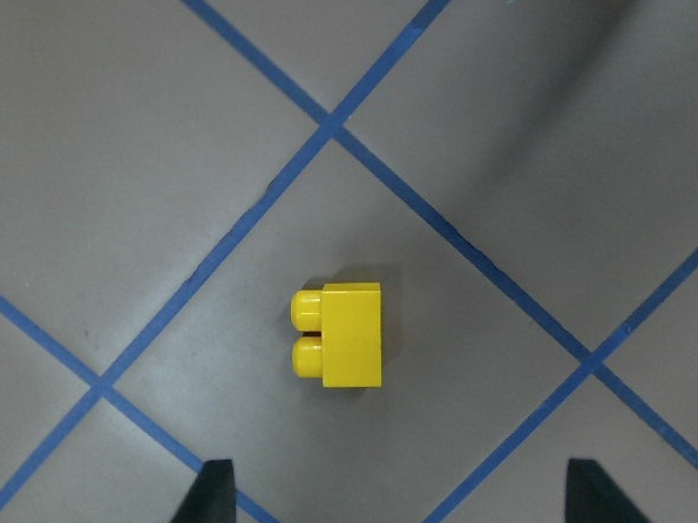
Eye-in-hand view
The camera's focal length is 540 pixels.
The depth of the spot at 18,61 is 348 millimetres.
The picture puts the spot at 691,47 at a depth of 342 millimetres.
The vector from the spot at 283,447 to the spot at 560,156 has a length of 272 millimetres.
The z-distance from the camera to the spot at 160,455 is 383 millimetres.
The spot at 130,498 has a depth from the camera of 388 millimetres.
